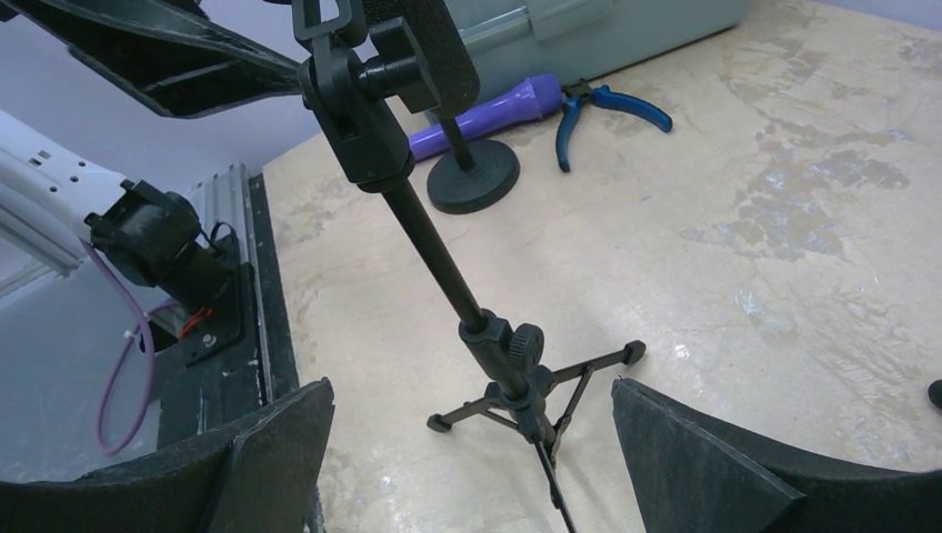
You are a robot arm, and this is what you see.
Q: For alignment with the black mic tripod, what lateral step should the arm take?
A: Left: 1.2 in
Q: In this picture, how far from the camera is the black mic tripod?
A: 5.0 in
